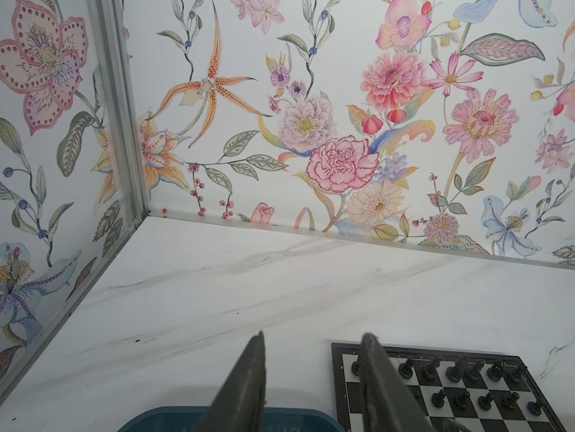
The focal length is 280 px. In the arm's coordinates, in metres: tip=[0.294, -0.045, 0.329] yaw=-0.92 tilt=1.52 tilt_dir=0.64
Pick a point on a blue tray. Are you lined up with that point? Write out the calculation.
Blue tray: pixel (293, 428)
Where the gripper would land if lowered vertically: below the image
Offset right in the image ≈ 0.029 m
Offset up in the image ≈ 0.093 m
Image right, in the arm's axes = (cos(yaw), sin(yaw)) = (cos(-0.92), sin(-0.92)) = (0.606, -0.796)
Image up, in the arm's axes = (-sin(yaw), cos(yaw)) = (0.796, 0.606)
Move = offset right × image right + offset up × image up = 0.029 × (0.606, -0.796) + 0.093 × (0.796, 0.606) = (0.092, 0.033) m
New position = tip + move = (0.294, -0.045) + (0.092, 0.033) = (0.386, -0.012) m
Length of the move = √(0.092² + 0.033²) = 0.098 m
Lined up (within 0.02 m)? 0.098 ≥ 0.02, so no
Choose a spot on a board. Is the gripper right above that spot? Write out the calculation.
Board: pixel (506, 428)
Where the gripper would land if lowered vertically: below the image
Offset right in the image ≈ 0.314 m
Offset up in the image ≈ 0.117 m
Image right, in the arm's axes = (cos(yaw), sin(yaw)) = (cos(-0.92), sin(-0.92)) = (0.606, -0.796)
Image up, in the arm's axes = (-sin(yaw), cos(yaw)) = (0.796, 0.606)
Move = offset right × image right + offset up × image up = 0.314 × (0.606, -0.796) + 0.117 × (0.796, 0.606) = (0.283, -0.179) m
New position = tip + move = (0.294, -0.045) + (0.283, -0.179) = (0.577, -0.224) m
Length of the move = √(0.283² + (-0.179)²) = 0.335 m
Lined up (within 0.02 m)? 0.335 ≥ 0.02, so no
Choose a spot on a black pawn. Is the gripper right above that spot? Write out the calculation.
Black pawn: pixel (439, 397)
Where the gripper would land if lowered vertically: below the image
Offset right in the image ≈ 0.226 m
Offset up in the image ≈ 0.142 m
Image right, in the arm's axes = (cos(yaw), sin(yaw)) = (cos(-0.92), sin(-0.92)) = (0.606, -0.796)
Image up, in the arm's axes = (-sin(yaw), cos(yaw)) = (0.796, 0.606)
Move = offset right × image right + offset up × image up = 0.226 × (0.606, -0.796) + 0.142 × (0.796, 0.606) = (0.250, -0.094) m
New position = tip + move = (0.294, -0.045) + (0.250, -0.094) = (0.544, -0.139) m
Length of the move = √(0.250² + (-0.094)²) = 0.267 m
Lined up (within 0.02 m)? 0.267 ≥ 0.02, so no
